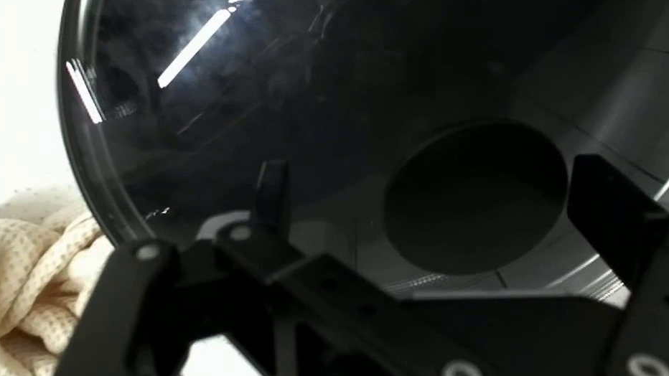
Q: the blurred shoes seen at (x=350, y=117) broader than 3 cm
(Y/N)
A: not found
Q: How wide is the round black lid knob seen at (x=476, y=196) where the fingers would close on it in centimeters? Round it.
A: 6 cm
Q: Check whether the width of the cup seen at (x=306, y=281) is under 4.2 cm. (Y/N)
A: cup not found
